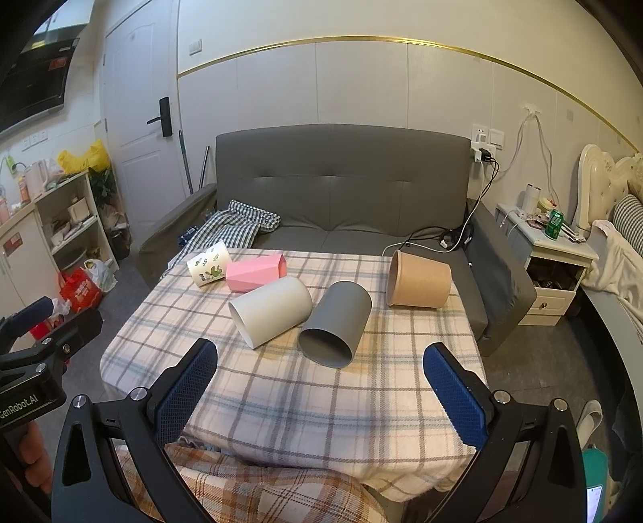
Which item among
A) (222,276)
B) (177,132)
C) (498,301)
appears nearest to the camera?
(222,276)

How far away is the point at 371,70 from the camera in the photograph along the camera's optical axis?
0.779 meters

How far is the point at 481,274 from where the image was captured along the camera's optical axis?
2.418ft

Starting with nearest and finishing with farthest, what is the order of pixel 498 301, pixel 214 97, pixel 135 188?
1. pixel 498 301
2. pixel 214 97
3. pixel 135 188

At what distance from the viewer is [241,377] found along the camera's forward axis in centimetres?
28.5

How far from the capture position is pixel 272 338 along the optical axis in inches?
13.38

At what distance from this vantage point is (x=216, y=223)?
3.184 feet

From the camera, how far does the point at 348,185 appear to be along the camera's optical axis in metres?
0.980

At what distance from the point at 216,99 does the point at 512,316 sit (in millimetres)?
1542

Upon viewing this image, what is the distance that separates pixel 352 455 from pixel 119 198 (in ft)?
7.513

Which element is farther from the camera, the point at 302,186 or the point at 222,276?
the point at 302,186

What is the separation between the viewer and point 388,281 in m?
0.422

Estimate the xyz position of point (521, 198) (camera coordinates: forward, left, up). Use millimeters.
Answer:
(912, -1016, 364)

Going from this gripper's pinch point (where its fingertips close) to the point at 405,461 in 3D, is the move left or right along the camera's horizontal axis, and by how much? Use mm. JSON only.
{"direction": "right", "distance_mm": 86}

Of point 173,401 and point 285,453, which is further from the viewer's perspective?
point 285,453

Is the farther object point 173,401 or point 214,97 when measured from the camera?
point 214,97

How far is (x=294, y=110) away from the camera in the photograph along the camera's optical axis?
37.60 inches

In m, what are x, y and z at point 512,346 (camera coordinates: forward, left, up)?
(0.825, -0.854, -0.342)

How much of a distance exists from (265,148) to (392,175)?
0.563 meters

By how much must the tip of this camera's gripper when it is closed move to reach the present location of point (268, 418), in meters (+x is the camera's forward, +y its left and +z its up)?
(0.110, 0.061, -0.130)

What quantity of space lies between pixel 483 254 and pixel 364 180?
54.8cm

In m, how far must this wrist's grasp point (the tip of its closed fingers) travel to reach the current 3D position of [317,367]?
0.192

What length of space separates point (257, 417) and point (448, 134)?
1091 mm

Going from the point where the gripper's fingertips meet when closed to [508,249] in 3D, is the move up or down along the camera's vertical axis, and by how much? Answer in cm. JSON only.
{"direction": "up", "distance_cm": 10.6}

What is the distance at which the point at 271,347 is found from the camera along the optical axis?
32.8 centimetres

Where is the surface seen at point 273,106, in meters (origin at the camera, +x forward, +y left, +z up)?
(0.959, 0.226, 0.763)

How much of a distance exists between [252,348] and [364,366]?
147 millimetres
